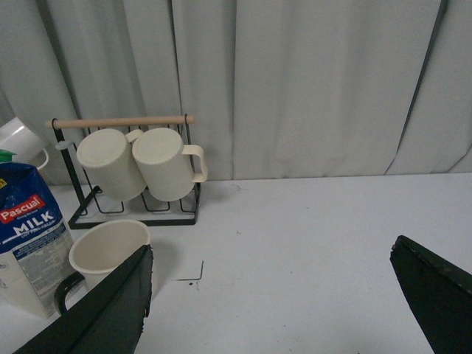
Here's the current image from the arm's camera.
the cup seen at <107, 251> relative offset (hand frame)	Left by 19 cm, down by 22 cm, forward by 22 cm
the milk seen at <29, 236> horizontal side vs hand	Left
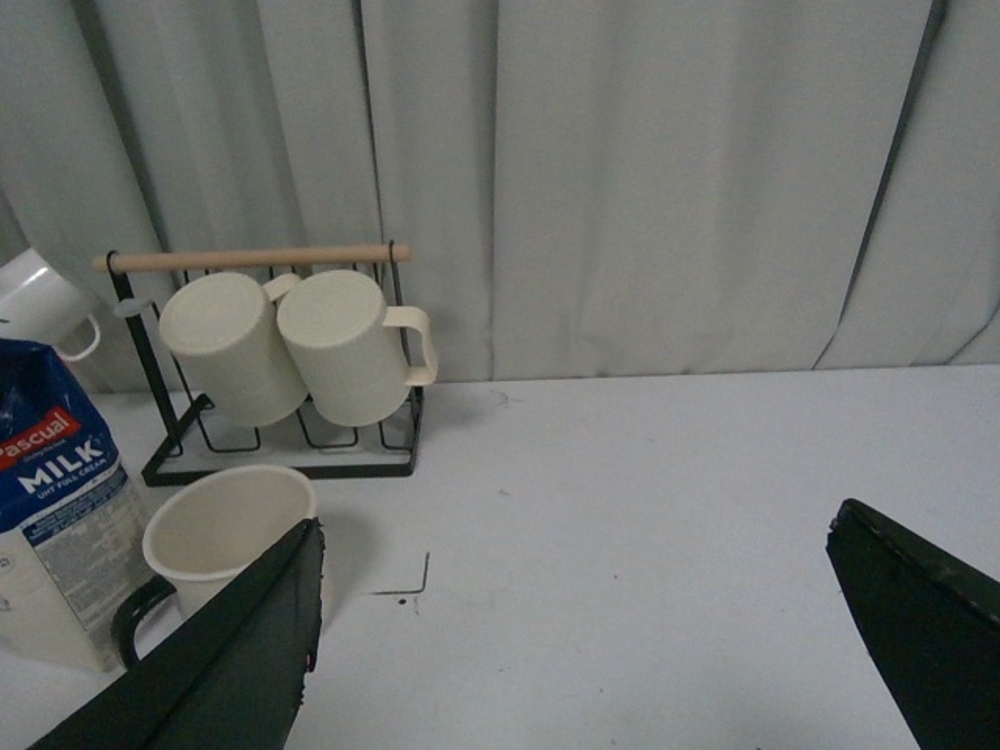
the cup seen at <221, 533> relative offset (hand frame)	Left by 19 cm, down by 22 cm, forward by 22 cm
the milk seen at <55, 500> horizontal side vs hand	Left
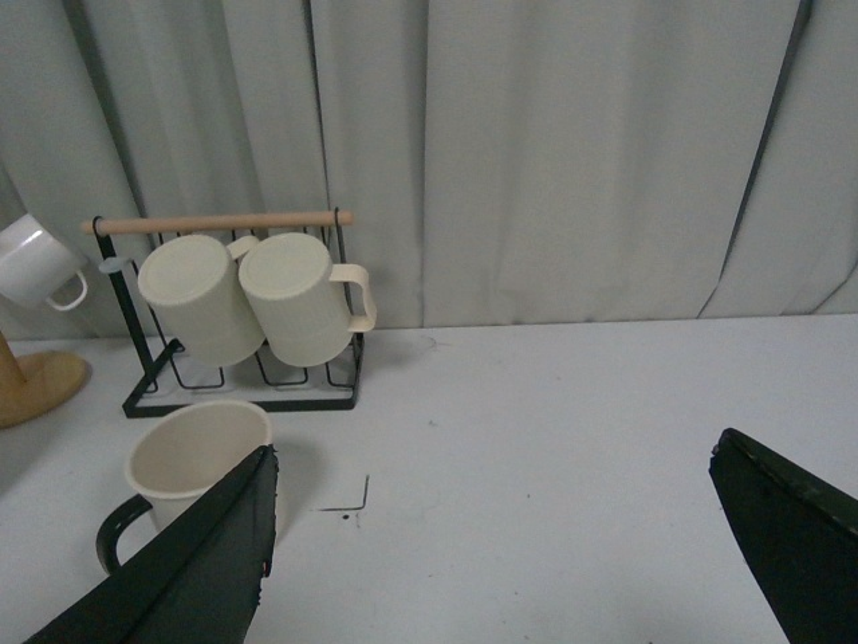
the cup seen at <187, 458> relative offset (hand frame)	Left by 19 cm, down by 21 cm, forward by 22 cm
